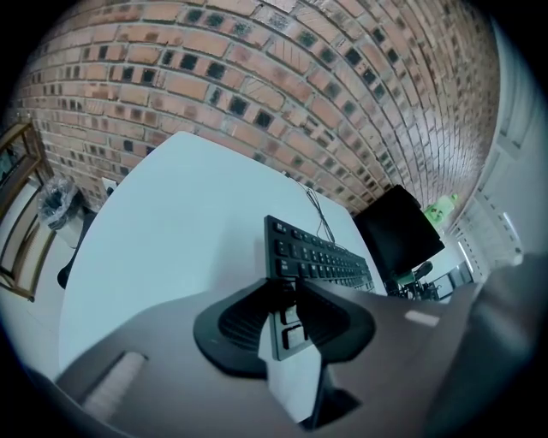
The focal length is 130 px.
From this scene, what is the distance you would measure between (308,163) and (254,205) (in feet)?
0.94

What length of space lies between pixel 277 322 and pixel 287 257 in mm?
57

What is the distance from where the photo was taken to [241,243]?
0.21 meters

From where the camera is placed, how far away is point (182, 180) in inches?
8.35

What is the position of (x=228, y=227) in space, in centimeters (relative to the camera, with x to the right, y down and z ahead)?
(-8.3, 1.8, 21.4)

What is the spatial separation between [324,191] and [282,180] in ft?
0.78

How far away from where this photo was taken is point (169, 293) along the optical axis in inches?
4.49

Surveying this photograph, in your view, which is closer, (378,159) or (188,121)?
(188,121)

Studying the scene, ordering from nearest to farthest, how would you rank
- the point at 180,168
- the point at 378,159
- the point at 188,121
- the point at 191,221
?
the point at 191,221 < the point at 180,168 < the point at 188,121 < the point at 378,159

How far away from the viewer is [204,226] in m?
0.19

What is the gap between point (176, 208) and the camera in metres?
0.18

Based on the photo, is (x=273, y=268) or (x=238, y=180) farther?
(x=238, y=180)

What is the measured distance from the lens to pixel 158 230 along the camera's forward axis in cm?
14.5

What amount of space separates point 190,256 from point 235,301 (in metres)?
0.13

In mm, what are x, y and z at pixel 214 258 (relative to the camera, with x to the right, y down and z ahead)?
(-90, 60, 172)

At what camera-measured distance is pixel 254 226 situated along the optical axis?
250 millimetres

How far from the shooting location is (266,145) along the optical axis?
0.37 m

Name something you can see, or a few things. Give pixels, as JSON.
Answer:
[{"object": "keyboard", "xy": [322, 256]}]
